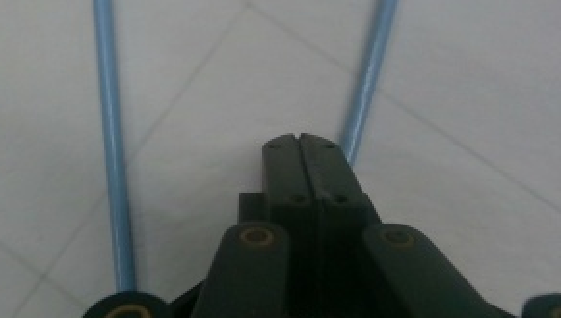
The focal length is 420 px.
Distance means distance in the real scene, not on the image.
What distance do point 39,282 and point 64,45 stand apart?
0.212 ft

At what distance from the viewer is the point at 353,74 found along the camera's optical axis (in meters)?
0.116

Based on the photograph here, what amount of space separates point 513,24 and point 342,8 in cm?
4.8

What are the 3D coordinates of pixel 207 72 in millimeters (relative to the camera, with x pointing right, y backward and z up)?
(-20, -114, 24)

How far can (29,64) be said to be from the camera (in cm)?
11.2

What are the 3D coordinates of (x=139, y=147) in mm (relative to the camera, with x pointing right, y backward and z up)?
(-38, -112, 3)

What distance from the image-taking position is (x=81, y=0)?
11.4cm

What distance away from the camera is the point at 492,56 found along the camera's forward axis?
118 mm

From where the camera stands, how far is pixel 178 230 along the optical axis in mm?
110

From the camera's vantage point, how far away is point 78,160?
111 millimetres

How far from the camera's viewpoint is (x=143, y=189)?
11.1 centimetres

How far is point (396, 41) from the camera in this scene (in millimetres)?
118

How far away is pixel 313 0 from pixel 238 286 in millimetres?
89

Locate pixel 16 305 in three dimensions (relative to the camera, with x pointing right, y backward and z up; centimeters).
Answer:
(-6.9, -10.7, -3.8)

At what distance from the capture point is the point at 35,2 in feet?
0.373

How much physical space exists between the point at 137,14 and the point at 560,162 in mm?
123

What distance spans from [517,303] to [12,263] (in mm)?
133

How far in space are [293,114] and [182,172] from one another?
0.034 meters
